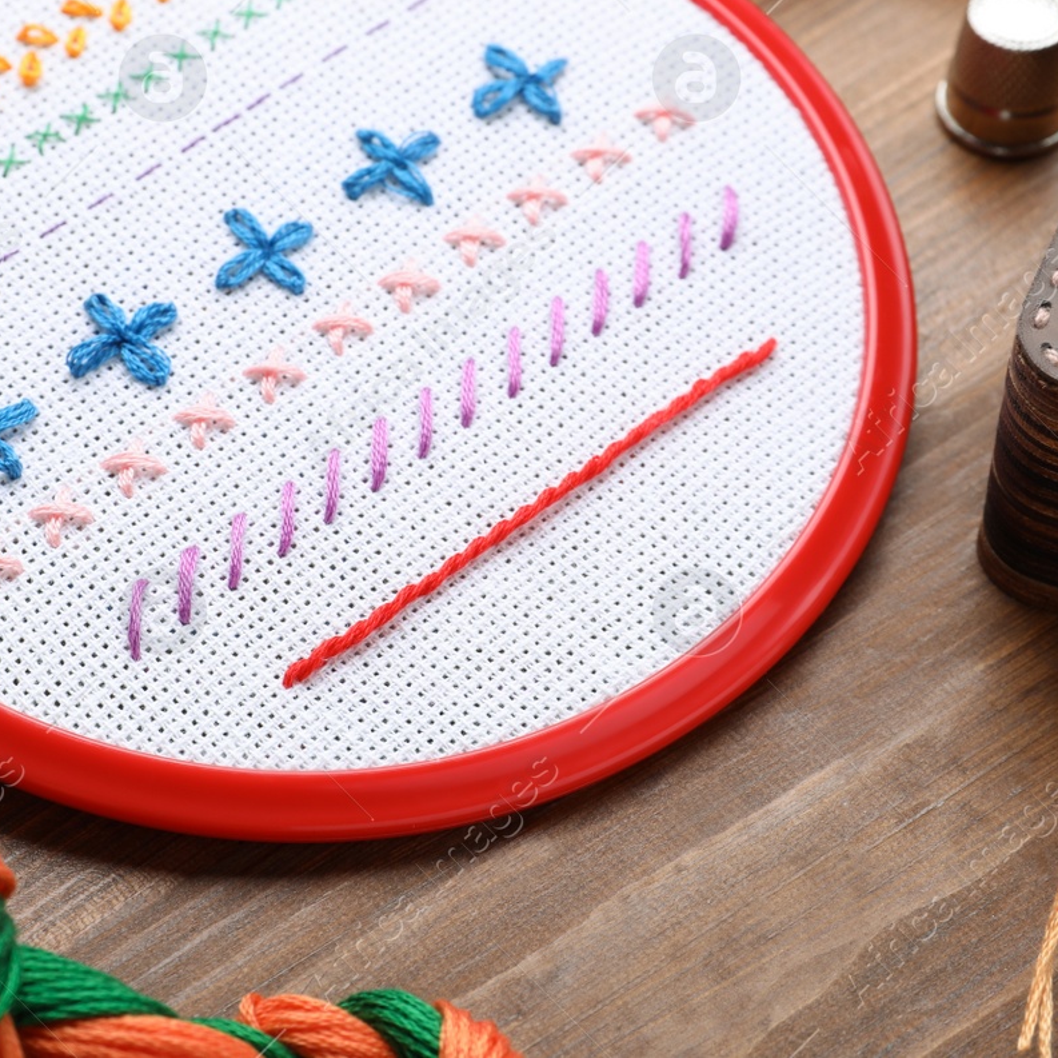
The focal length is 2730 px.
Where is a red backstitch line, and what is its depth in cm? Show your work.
Pixel: (523, 516)
Edges: (284, 683), (775, 338)
Apparent size = sqrt((775 - 284)**2 + (683 - 338)**2) = 600 px
Real size ~ 7.7 cm
Distance from the camera = focal length * real size / apparent size = 2730 * 7.7 / 600 = 35.0 cm
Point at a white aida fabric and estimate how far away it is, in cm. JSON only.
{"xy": [159, 231], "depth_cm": 37.4}
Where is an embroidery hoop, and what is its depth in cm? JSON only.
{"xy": [291, 787], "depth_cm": 33.5}
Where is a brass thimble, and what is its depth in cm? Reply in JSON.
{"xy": [1013, 71], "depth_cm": 38.0}
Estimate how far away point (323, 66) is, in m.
0.390
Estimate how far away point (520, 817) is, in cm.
34.0
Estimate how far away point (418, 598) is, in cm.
34.9
